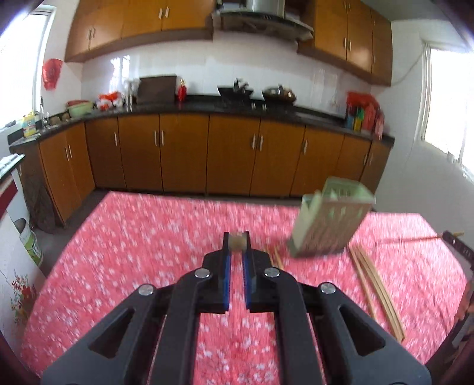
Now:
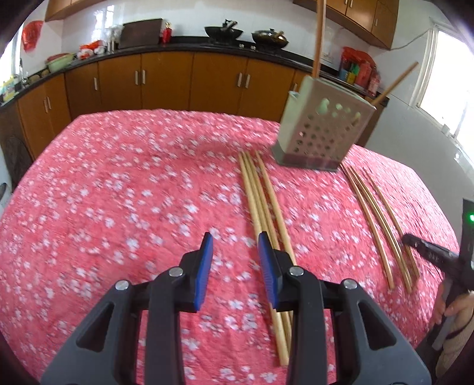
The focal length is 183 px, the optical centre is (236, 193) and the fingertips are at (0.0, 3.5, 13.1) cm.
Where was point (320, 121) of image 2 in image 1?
[328, 224]
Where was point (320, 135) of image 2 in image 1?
[328, 233]
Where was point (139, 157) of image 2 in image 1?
[179, 256]
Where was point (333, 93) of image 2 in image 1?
[338, 203]
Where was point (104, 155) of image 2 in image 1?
[146, 250]
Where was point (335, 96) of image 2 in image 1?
[340, 204]
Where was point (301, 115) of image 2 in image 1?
[312, 222]
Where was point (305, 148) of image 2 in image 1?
[315, 244]
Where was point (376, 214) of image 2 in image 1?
[374, 286]
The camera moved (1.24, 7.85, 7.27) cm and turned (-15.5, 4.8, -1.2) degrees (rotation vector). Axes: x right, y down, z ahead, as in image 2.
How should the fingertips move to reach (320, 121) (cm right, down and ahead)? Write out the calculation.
Same point in image 1: (328, 224)
Lens distortion: too large to triangulate
Depth by eye ≈ 22.2 cm
Right of the camera ≈ 11.9 cm
Down from the camera ≈ -10.0 cm
From the fingertips = (right, down, depth) - fingertips = (11.9, -10.0, 22.2) - (0.0, 3.5, 13.1) = (11.9, -13.5, 9.1) cm
Between the fingers? no
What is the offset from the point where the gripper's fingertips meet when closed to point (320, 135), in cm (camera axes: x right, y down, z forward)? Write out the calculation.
Same point in image 1: (328, 233)
Lens distortion: too large to triangulate
Depth by eye ≈ 24.0 cm
Right of the camera ≈ 12.5 cm
Down from the camera ≈ -8.6 cm
From the fingertips = (right, down, depth) - fingertips = (12.5, -8.6, 24.0) - (0.0, 3.5, 13.1) = (12.5, -12.1, 10.9) cm
Between the fingers? no
